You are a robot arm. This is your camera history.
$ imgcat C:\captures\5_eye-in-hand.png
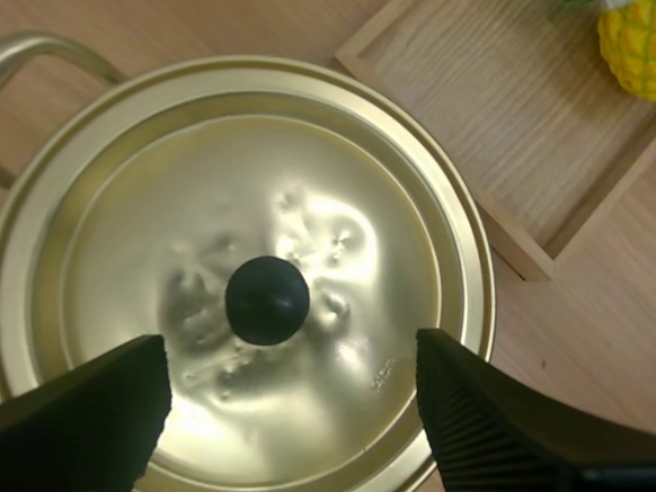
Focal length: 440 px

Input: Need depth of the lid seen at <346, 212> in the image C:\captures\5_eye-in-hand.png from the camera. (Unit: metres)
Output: Somewhere near 0.159 meters.
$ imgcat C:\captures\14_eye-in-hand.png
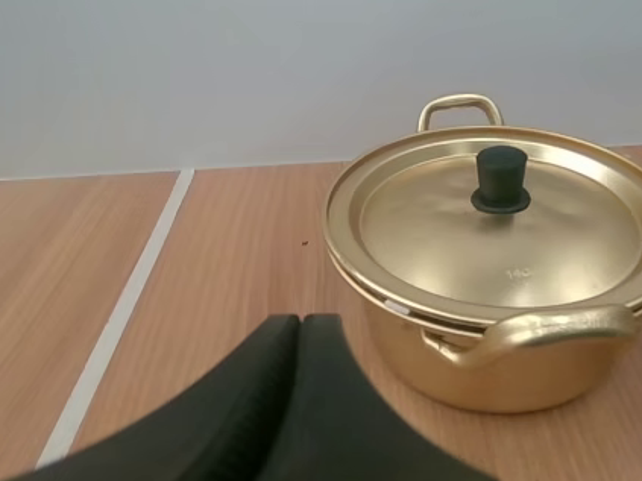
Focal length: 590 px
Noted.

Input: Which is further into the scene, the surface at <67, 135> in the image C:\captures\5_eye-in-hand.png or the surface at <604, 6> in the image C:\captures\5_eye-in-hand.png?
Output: The surface at <604, 6> in the image C:\captures\5_eye-in-hand.png, by depth.
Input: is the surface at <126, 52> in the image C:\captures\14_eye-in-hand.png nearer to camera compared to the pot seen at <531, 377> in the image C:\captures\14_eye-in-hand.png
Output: No
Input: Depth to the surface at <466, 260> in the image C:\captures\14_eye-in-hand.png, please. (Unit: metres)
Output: I'd estimate 0.252 meters.
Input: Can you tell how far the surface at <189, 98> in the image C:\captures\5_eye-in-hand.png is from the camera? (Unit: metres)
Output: Its depth is about 0.149 meters.
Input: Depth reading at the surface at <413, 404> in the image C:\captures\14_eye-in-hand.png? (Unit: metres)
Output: Close to 0.283 meters.
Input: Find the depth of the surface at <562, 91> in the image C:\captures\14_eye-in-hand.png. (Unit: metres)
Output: The camera is 0.451 meters from the surface at <562, 91> in the image C:\captures\14_eye-in-hand.png.
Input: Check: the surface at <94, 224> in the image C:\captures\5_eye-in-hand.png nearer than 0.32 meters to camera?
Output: Yes
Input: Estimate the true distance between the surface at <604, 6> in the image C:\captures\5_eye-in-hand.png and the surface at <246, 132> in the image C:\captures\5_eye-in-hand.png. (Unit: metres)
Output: Around 0.199 meters.
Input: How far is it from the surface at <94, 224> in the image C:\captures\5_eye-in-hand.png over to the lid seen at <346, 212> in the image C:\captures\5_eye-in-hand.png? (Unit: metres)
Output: Estimated: 0.085 meters.
